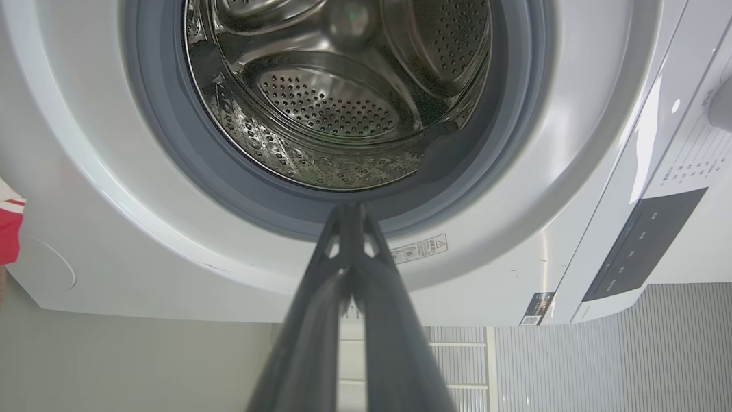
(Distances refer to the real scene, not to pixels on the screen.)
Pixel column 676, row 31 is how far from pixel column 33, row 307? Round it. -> 83 cm.
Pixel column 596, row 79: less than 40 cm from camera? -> Yes.
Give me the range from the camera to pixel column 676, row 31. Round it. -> 23 cm.
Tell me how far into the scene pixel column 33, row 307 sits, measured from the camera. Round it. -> 49 cm.
